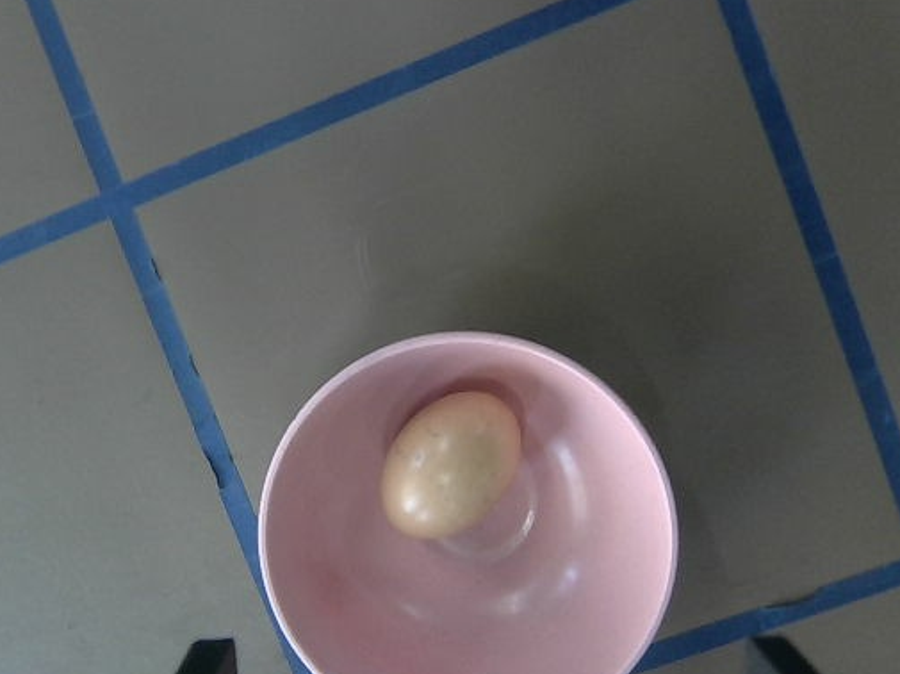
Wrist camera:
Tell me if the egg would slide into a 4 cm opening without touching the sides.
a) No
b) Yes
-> a
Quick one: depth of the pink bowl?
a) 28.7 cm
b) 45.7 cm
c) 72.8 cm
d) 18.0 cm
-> a
